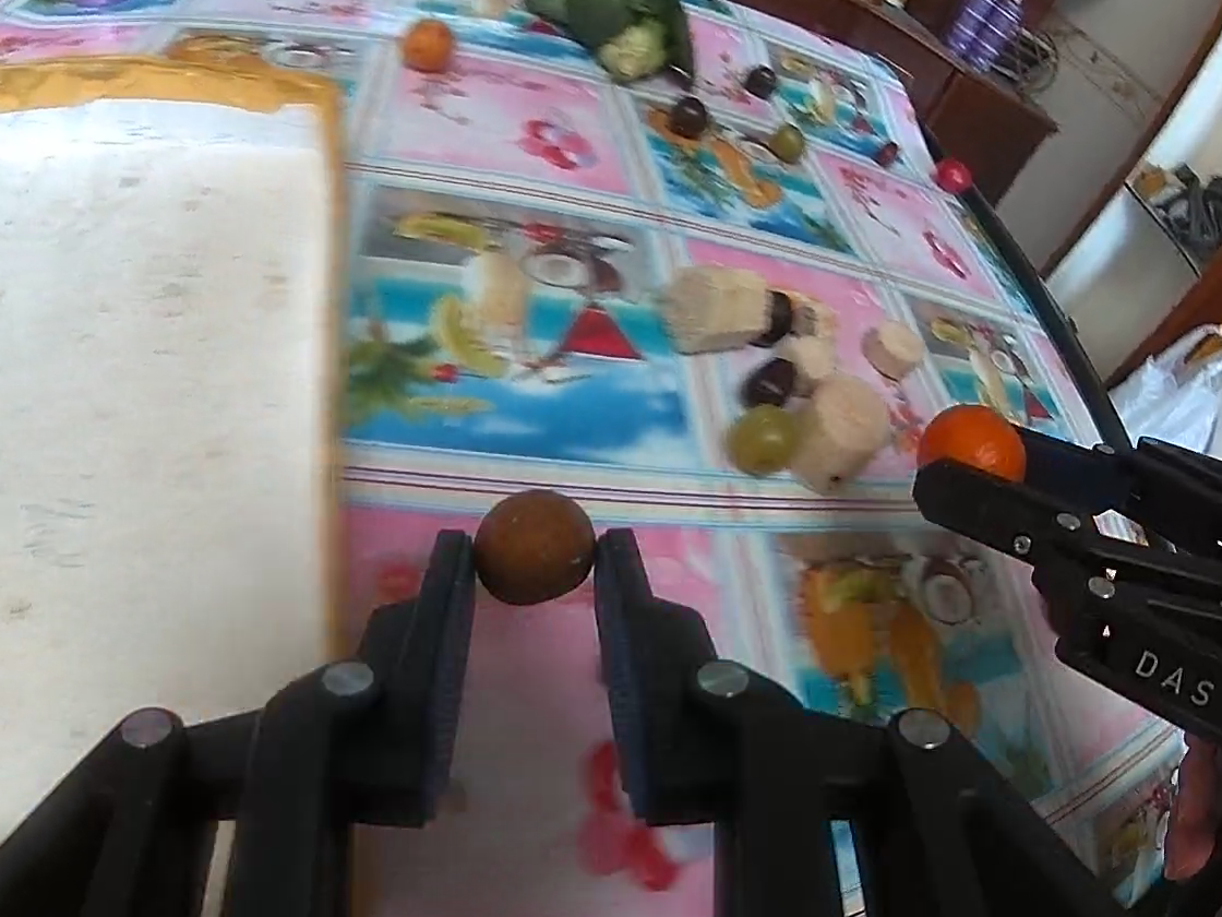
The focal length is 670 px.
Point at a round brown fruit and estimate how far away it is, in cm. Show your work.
Location: (537, 548)
Edge pixels: (516, 493), (552, 600)
Span in pixels = sqrt((552 - 516)^2 + (600 - 493)^2) = 113 px
Physical span: about 2.1 cm
Distance = focal length * physical span / span in pixels = 670 * 2.1 / 113 = 12.5 cm
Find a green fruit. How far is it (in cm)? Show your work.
Location: (763, 441)
Edge pixels: (748, 475), (777, 407)
Span in pixels = sqrt((777 - 748)^2 + (475 - 407)^2) = 74 px
Physical span: about 2.6 cm
Distance = focal length * physical span / span in pixels = 670 * 2.6 / 74 = 23.5 cm
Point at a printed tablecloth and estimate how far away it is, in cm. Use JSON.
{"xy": [542, 139], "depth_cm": 32.8}
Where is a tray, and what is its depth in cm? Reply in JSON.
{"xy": [30, 390], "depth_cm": 16.9}
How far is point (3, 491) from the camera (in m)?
0.15
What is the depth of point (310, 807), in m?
0.05
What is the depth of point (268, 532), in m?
0.17
